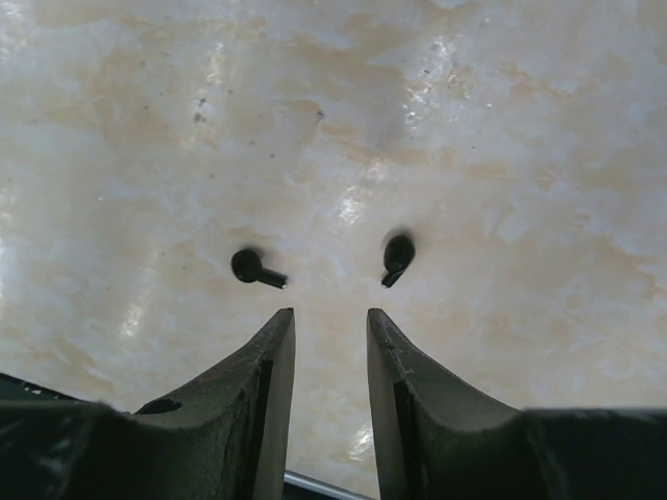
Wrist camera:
1. Tell me how far into the scene the point at [666, 360] sits, measured from the camera.
(a) 17 cm (b) 25 cm (c) 11 cm (d) 7 cm
b
2. which one is more distant the point at [47, 63] or the point at [287, 322]
(a) the point at [47, 63] (b) the point at [287, 322]
a
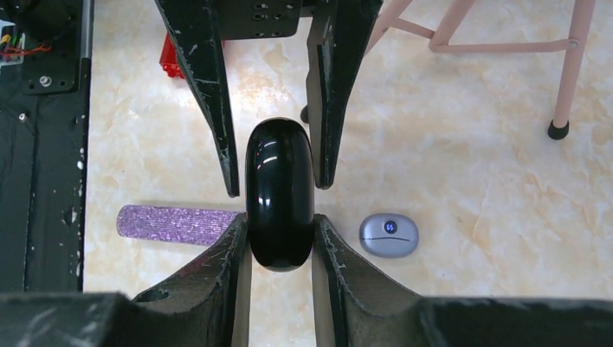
3. Tell me how far into the scene the point at [212, 108] sits, measured from the camera.
(a) 23 cm (b) 14 cm
b
4. which one is more distant the point at [374, 282] or the point at [14, 16]
(a) the point at [14, 16] (b) the point at [374, 282]
a
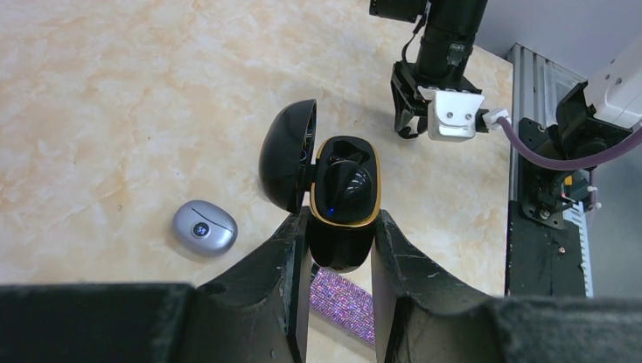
5. Tell me how far into the scene the point at [233, 21] sits, measured from the camera.
(a) 55 cm (b) 89 cm (c) 144 cm
a
6. which one is more distant the point at [93, 6] or the point at [220, 297]
(a) the point at [93, 6] (b) the point at [220, 297]
a
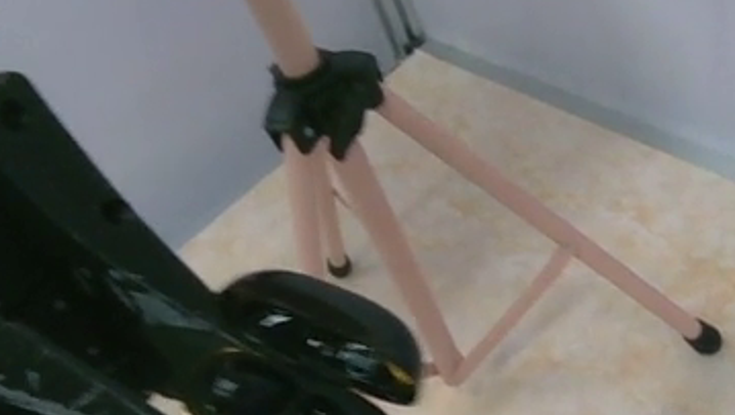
7. Tell me how far into the scene the point at [611, 146] sits, measured from the camera.
(a) 43 cm (b) 74 cm
b
8. which one is more distant the point at [586, 371] or the point at [115, 199]
(a) the point at [115, 199] (b) the point at [586, 371]
b
